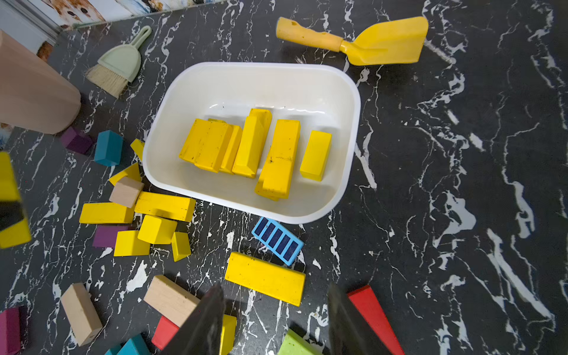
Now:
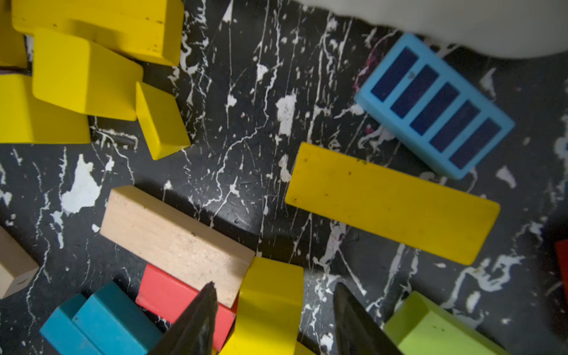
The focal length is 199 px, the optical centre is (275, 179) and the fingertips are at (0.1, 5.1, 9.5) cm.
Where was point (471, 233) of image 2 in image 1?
[296, 289]
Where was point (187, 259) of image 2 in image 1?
[180, 312]
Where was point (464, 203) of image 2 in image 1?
[290, 275]
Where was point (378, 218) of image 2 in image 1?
[260, 284]
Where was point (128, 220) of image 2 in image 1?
[158, 291]
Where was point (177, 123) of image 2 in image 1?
[187, 244]
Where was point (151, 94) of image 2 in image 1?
[178, 234]
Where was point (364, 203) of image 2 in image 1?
[254, 277]
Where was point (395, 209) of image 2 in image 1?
[266, 279]
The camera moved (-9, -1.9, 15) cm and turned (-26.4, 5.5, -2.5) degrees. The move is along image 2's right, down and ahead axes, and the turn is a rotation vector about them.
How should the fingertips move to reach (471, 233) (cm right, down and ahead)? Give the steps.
Same point in image 1: (296, 289)
Lens distortion: small
With the camera's turn undone = (296, 289) rotated by (26.4, -5.5, 2.5) degrees = (273, 188)
Parallax in x = 273 - 471 = -198 px
Pixels from centre = 273 - 275 = -2 px
Depth = (focal length * move right - pixels from centre * move ahead) / parallax = (199 * (-9) - (-2) * 15) / (-198) = (-1791 - (-30)) / (-198) = -1761 / (-198) = 8.9 cm
Right of the camera ~ 8.8 cm
Down from the camera ~ 2.2 cm
Offset = (right, down, depth) - fingertips = (8.8, 2.2, 8.9) - (0.1, 5.1, 9.5) = (8.7, -2.9, -0.6) cm
Between the fingers? no
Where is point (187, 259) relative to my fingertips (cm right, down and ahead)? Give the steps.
Same point in image 1: (180, 312)
Lens distortion: small, but non-square pixels can throw off triangulation
Depth by eye ~ 11.2 cm
Right of the camera ~ -5.0 cm
Down from the camera ~ 4.2 cm
Offset = (right, down, depth) - fingertips = (-5.0, 4.2, 11.2) - (0.1, 5.1, 9.5) = (-5.1, -0.9, 1.7) cm
Between the fingers? no
